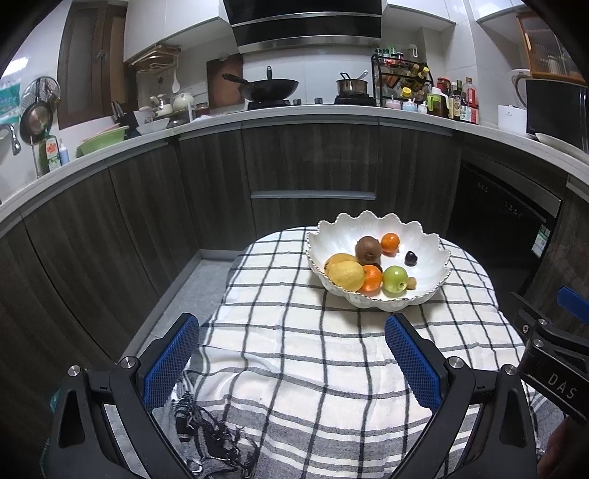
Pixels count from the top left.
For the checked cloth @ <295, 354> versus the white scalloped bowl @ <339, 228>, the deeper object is the white scalloped bowl.
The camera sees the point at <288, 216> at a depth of 109 cm.
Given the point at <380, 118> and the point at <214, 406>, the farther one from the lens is the point at <380, 118>.
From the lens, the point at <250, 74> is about 115 cm away.
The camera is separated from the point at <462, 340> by 27 cm.
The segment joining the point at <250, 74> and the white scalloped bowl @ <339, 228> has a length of 135 cm.
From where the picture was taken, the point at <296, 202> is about 104 cm away.
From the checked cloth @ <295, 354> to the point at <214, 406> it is 14 cm.
